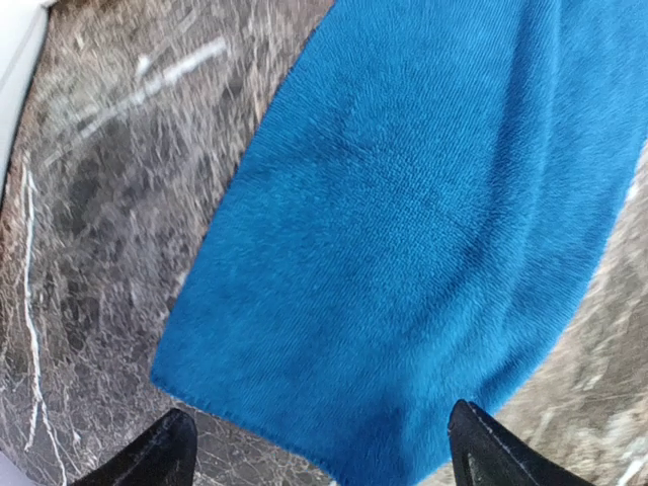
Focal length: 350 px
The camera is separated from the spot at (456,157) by 0.112 meters.
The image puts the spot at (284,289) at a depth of 0.127 meters.
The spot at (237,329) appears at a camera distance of 0.132 meters.
